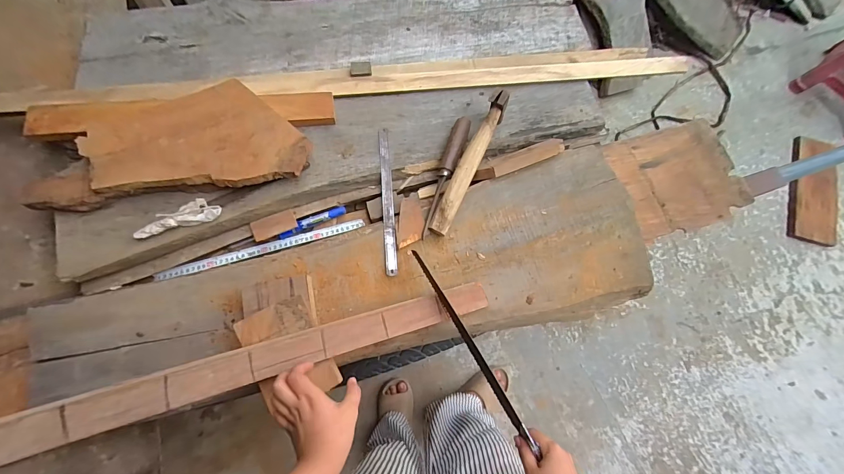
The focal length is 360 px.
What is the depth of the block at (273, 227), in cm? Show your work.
Endpoints: (252, 233), (295, 217)
Physical size ≈ 8.7 cm
Size in the image = √((295 − 252)² + (233 − 217)²) = 46 px
Distance = focal length × physical size / size in the image = 360 × 8.7 / 46 = 68.1 cm
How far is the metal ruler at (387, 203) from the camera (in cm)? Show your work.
Endpoints: (383, 129), (391, 276)
Physical size ≈ 28.7 cm
Size in the image = √((391 − 383)² + (276 − 129)²) = 147 px
Distance = focal length × physical size / size in the image = 360 × 28.7 / 147 = 70.3 cm
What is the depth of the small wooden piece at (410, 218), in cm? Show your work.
Endpoints: (412, 195), (406, 246)
Physical size ≈ 9.8 cm
Size in the image = √((412 − 406)² + (246 − 195)²) = 51 px
Distance = focal length × physical size / size in the image = 360 × 9.8 / 51 = 69.2 cm
